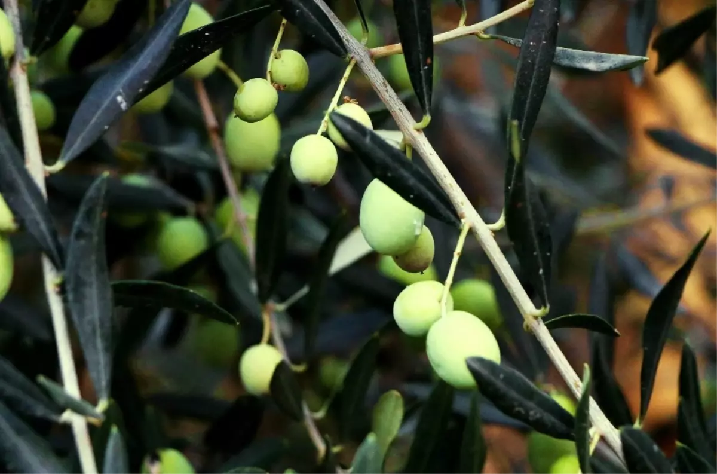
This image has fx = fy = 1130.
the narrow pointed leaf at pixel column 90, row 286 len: 0.053 meters
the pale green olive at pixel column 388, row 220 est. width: 0.016 meters
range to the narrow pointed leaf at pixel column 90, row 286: 0.282 meters
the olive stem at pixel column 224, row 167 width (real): 0.003 meters
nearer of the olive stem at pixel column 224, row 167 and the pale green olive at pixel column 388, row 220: the pale green olive
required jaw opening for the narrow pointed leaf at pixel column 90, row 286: 0.010 meters
